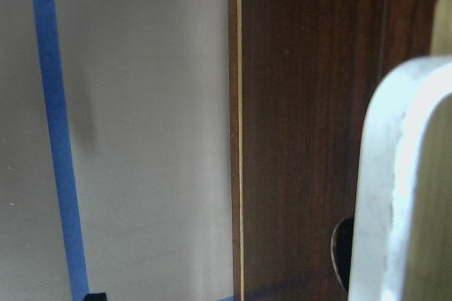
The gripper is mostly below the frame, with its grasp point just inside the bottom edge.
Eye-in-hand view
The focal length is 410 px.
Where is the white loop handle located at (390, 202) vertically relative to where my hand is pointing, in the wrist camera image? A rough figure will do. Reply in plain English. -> From the hand camera's perspective, the white loop handle located at (390, 202) is offset from the gripper centerline by 2 in up.
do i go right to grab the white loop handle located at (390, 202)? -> Yes.
